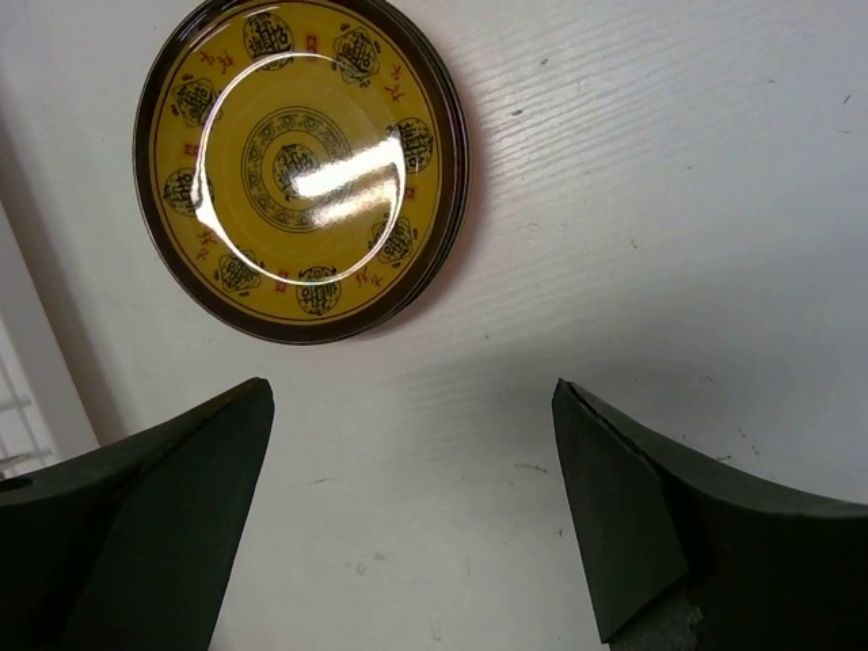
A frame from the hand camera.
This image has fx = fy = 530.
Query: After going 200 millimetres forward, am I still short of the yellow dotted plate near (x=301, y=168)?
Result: No.
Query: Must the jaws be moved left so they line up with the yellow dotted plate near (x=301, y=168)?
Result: Yes.
